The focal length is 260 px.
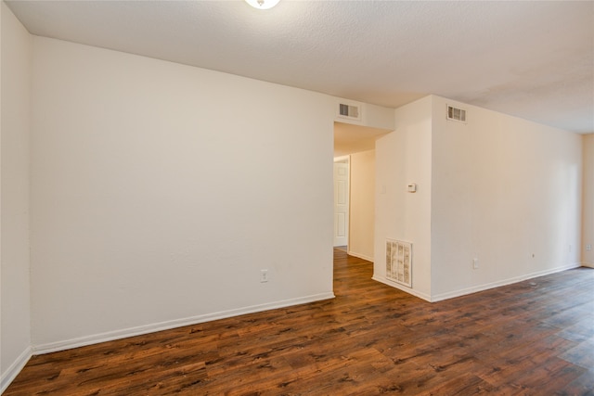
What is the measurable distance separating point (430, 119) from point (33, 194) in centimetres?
401

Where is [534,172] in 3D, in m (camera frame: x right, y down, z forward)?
(3.87, -0.42, 4.23)

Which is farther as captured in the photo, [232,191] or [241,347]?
[232,191]

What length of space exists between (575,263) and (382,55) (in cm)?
585

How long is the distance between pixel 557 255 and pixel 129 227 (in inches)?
260

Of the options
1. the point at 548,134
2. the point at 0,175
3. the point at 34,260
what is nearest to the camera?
the point at 0,175

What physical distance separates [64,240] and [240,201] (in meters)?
1.50

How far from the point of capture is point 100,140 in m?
2.24

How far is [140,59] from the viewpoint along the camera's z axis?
94.0 inches

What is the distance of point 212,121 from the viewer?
2.66m

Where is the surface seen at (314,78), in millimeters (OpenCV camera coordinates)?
(185, -1292, 2801)

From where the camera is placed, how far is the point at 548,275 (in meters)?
4.34

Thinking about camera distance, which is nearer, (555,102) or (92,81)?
(92,81)

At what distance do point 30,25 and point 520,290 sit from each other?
19.6ft

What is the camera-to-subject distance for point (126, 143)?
2328mm

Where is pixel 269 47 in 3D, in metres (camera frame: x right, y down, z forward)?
(-0.24, -1.30, 2.25)

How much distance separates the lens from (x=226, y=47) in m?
2.25

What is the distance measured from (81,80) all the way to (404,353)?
3.52 meters

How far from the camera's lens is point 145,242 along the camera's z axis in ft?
7.86

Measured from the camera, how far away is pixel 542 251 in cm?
437

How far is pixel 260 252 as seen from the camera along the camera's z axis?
2889 mm

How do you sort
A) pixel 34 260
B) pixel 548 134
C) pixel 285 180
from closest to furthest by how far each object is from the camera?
pixel 34 260 → pixel 285 180 → pixel 548 134

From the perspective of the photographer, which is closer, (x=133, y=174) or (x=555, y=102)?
(x=133, y=174)
